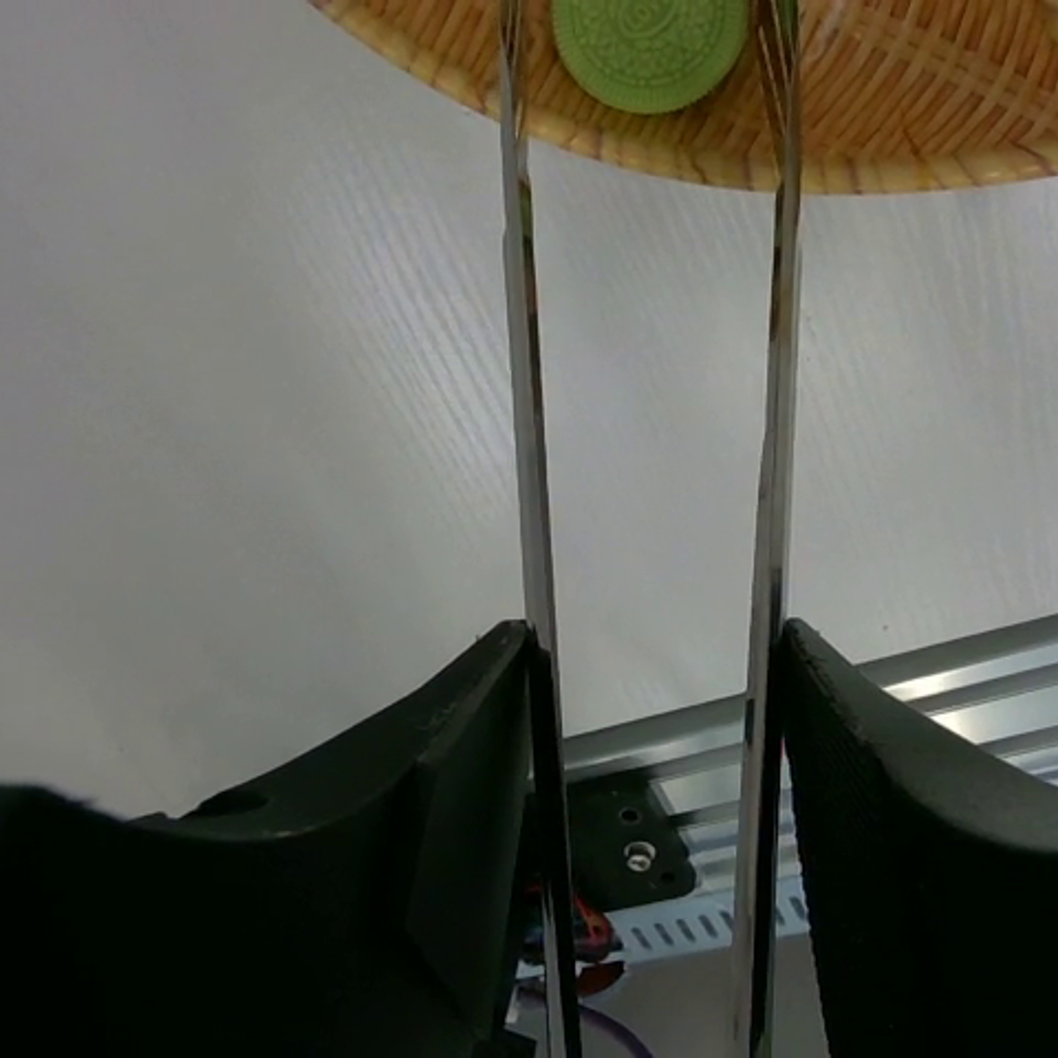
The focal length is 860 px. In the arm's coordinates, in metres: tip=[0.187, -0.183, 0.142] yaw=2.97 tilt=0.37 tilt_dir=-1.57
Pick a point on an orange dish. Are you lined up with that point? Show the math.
Orange dish: at (922, 100)
Where the gripper would land: (684, 387)
Offset right in the picture ≈ 0.055 m
Offset up in the picture ≈ 0.080 m
Picture right, in the arm's axes = (cos(yaw), sin(yaw)) = (cos(2.97), sin(2.97)) = (-0.985, 0.171)
Picture up, in the arm's axes = (-sin(yaw), cos(yaw)) = (-0.171, -0.985)
Move = offset right * picture right + offset up * picture up = 0.055 * (-0.985, 0.171) + 0.080 * (-0.171, -0.985) = (-0.068, -0.069) m
Target = tip + move = (0.187, -0.183) + (-0.068, -0.069) = (0.119, -0.252) m
Length of the move = sqrt((-0.068)^2 + (-0.069)^2) = 0.097 m
Lined up (within 0.02 m)? 0.097 >= 0.02, so no
